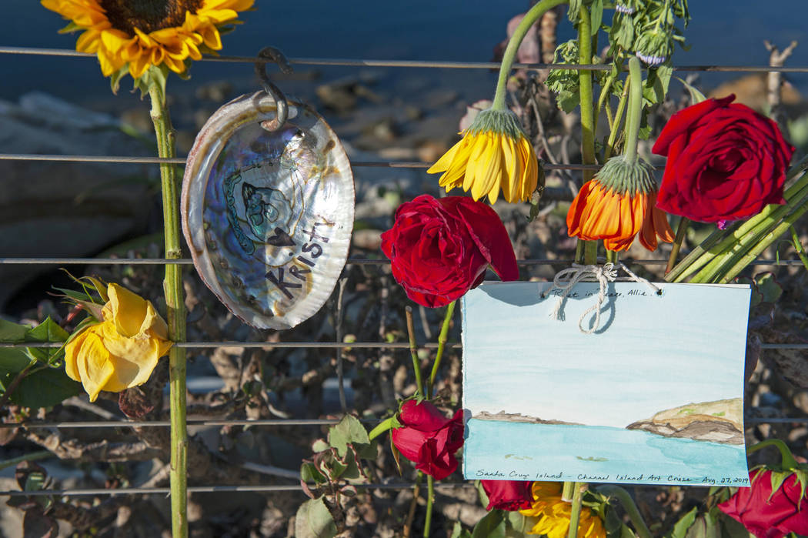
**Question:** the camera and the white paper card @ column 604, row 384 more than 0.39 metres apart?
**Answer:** Yes

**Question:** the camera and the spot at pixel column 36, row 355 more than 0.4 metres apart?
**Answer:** Yes

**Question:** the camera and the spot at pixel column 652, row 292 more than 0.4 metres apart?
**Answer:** Yes

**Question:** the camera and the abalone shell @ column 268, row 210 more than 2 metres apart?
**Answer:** No

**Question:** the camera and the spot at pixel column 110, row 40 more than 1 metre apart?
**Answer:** No

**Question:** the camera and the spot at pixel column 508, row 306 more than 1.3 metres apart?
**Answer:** No

